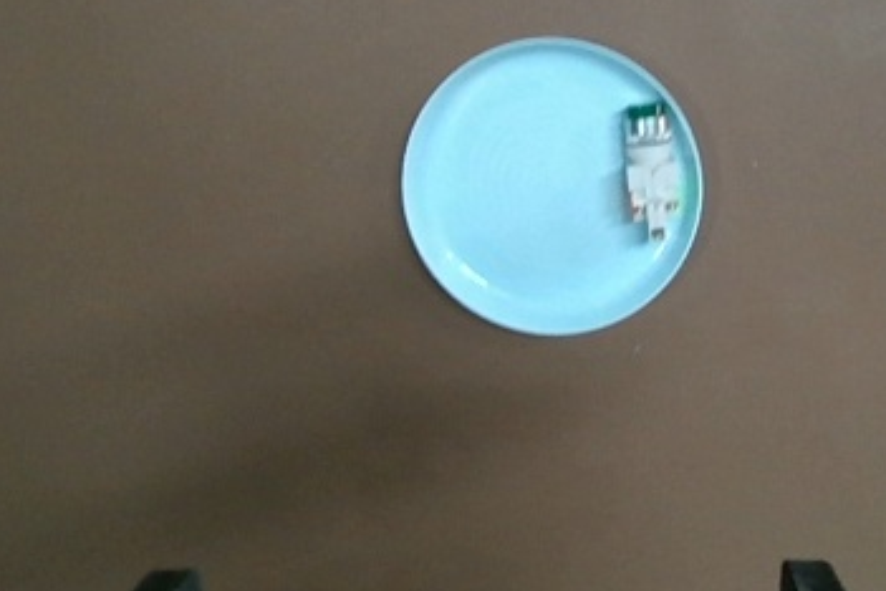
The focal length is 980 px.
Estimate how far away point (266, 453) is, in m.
0.676
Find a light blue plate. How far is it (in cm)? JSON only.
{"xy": [526, 233], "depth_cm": 62.2}
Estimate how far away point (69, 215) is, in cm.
64.7
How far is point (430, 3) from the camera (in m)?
0.595
